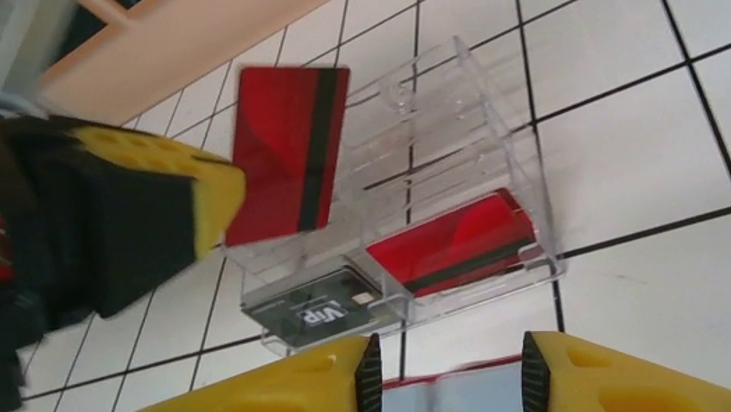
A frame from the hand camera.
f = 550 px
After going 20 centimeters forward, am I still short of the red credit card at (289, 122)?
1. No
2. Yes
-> 1.
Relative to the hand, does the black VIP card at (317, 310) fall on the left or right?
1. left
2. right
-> 1.
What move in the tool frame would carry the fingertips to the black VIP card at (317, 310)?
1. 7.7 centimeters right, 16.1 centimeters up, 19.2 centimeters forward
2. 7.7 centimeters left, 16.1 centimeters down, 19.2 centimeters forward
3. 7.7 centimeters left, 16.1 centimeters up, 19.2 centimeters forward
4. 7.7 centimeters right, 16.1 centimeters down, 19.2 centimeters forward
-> 2.
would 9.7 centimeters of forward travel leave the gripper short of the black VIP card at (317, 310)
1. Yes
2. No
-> 1.
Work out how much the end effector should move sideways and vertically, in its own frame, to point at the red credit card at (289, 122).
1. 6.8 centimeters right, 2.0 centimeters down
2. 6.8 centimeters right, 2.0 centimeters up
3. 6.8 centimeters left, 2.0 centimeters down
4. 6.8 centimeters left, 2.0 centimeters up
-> 3.
